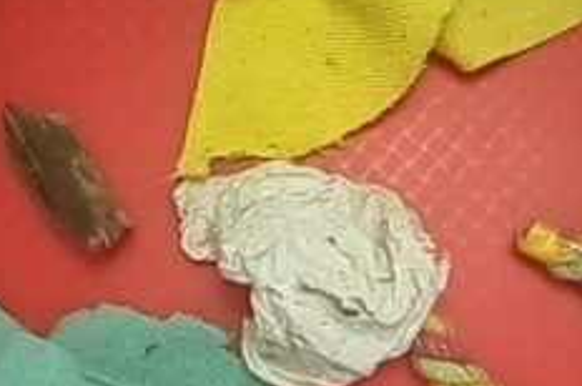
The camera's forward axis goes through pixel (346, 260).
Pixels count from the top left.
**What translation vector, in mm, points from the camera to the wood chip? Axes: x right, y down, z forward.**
[-96, -30, 282]

